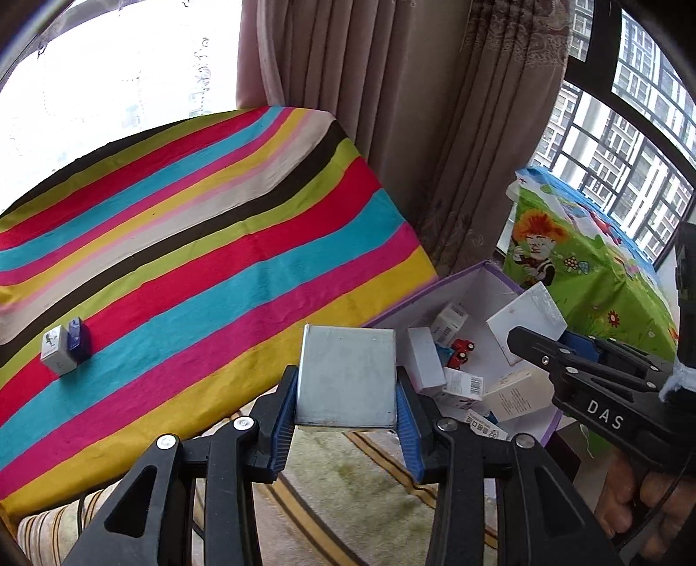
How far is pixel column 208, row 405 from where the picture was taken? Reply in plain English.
Pixel column 208, row 405 sits about 206mm away.
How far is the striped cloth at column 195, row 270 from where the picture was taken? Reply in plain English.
The striped cloth at column 195, row 270 sits about 317mm away.
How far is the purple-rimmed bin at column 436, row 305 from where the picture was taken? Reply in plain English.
The purple-rimmed bin at column 436, row 305 sits about 400mm away.
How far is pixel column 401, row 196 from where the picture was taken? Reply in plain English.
Pixel column 401, row 196 sits about 938mm away.
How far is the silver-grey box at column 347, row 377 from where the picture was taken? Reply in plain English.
The silver-grey box at column 347, row 377 sits about 100mm away.
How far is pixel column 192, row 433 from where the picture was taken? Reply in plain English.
Pixel column 192, row 433 sits about 188mm away.
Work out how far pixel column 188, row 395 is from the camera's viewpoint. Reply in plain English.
Roughly 207mm.
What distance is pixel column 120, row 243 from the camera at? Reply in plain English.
Somewhere near 336mm.
